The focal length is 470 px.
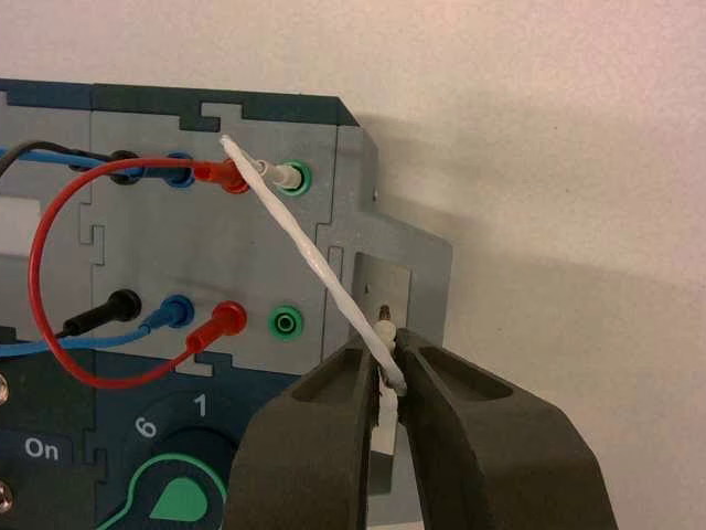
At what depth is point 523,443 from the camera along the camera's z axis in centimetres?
7.2

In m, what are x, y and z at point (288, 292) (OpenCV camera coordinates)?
(-0.025, 0.011, 0.185)

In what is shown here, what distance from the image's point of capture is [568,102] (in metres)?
0.243

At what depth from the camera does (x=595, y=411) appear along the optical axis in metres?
0.263

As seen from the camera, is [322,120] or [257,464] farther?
[322,120]

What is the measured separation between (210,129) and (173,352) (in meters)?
0.092

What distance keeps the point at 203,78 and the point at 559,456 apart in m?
0.262

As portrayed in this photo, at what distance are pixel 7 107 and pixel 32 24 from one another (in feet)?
0.397

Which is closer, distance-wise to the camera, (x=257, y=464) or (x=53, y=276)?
(x=257, y=464)

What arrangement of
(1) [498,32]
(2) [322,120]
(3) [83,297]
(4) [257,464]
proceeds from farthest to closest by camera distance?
(1) [498,32] > (3) [83,297] > (2) [322,120] > (4) [257,464]

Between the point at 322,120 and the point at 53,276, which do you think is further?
the point at 53,276

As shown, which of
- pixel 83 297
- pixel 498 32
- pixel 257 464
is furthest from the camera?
pixel 498 32

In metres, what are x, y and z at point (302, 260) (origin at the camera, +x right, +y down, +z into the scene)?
(-0.019, -0.002, 0.183)

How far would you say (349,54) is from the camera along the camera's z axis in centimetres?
25.2

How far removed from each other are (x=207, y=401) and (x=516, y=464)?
15.6cm

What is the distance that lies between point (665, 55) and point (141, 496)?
1.036 feet

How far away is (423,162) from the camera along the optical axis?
10.07 inches

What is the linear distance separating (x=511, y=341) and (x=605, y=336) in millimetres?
50

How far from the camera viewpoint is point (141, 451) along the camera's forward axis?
204mm

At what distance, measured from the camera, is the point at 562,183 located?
24.8cm

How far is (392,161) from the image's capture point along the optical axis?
25.7cm

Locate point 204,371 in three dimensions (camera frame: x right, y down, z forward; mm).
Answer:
(-61, 44, 194)

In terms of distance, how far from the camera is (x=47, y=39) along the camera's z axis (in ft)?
0.891
